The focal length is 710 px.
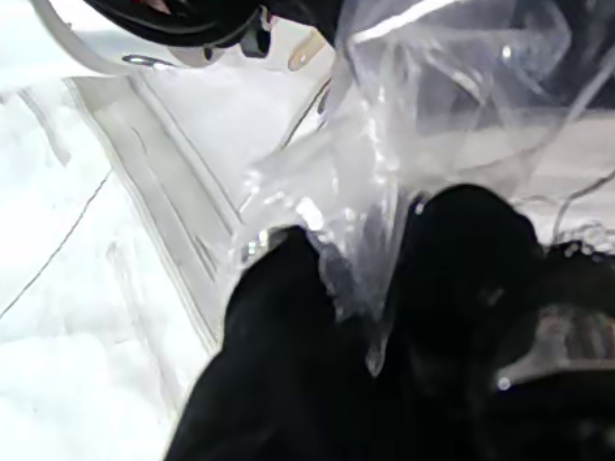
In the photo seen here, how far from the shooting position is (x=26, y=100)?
3.737 feet

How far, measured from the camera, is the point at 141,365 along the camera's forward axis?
78.2 cm

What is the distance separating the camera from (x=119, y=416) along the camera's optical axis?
2.557ft

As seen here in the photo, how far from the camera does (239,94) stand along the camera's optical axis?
83.8 cm

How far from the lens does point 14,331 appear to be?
953 mm

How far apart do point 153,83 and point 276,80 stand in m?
0.22

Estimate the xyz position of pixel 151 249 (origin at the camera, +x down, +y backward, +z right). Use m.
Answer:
(0.020, -0.835, -0.158)

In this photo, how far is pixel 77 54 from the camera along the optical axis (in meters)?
0.19

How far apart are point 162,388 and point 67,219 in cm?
30.7

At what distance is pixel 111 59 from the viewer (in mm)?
194

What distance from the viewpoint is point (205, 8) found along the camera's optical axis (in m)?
0.17

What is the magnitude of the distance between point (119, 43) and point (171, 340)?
60.5 centimetres

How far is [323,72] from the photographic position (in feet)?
2.48

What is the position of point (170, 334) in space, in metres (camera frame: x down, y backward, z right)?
(0.103, -0.771, -0.129)

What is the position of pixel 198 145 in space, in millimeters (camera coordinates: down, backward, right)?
(-96, -852, -114)
